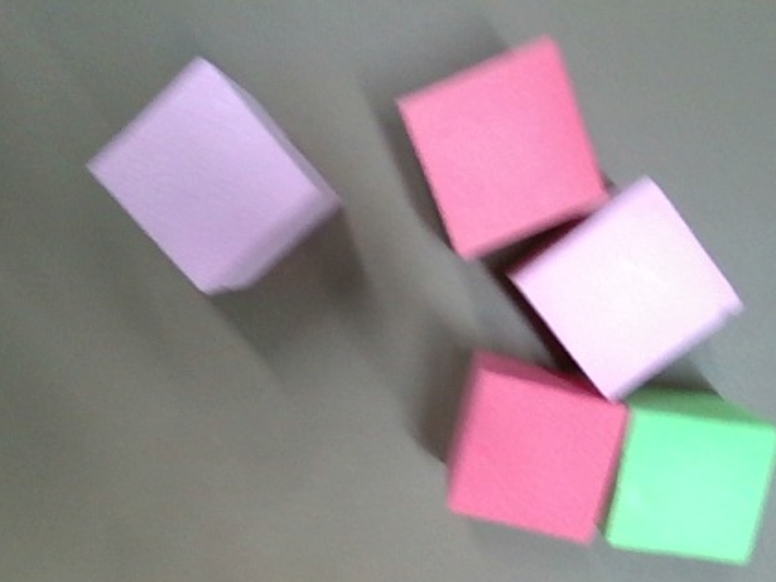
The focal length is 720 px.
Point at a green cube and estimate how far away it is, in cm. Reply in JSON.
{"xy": [697, 455], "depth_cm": 28.0}
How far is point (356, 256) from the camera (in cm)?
32.3
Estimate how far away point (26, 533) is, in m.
0.354
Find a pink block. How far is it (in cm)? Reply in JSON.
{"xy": [496, 129], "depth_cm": 25.6}
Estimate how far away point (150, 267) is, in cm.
32.5
